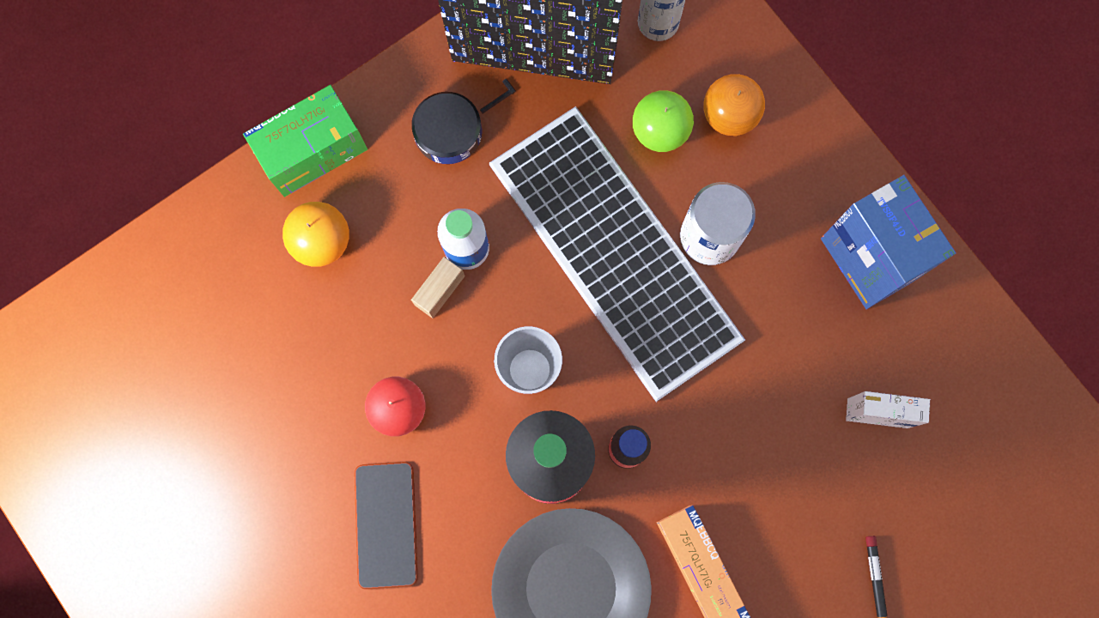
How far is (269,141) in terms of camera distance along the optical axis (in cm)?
131.8

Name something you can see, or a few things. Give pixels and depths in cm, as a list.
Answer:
- box (886, 242): 120.8 cm
- cup (528, 360): 133.9 cm

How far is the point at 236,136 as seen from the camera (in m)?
2.289

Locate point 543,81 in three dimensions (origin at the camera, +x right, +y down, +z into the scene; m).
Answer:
(-0.007, -0.289, 1.409)

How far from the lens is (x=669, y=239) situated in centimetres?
135.6

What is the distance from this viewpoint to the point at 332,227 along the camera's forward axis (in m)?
1.309

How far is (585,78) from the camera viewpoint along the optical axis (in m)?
1.401

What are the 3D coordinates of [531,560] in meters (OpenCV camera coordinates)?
(-0.020, 0.293, 1.294)

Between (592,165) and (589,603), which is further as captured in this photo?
(592,165)

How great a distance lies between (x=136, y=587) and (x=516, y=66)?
77.4cm

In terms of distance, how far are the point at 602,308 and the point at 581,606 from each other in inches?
13.74

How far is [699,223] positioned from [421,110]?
0.374 m

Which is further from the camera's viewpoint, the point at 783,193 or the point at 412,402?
the point at 783,193

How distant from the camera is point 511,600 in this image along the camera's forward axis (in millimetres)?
1280

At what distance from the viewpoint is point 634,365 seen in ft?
4.355

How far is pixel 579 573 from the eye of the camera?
1.292 m

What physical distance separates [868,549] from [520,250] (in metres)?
0.542
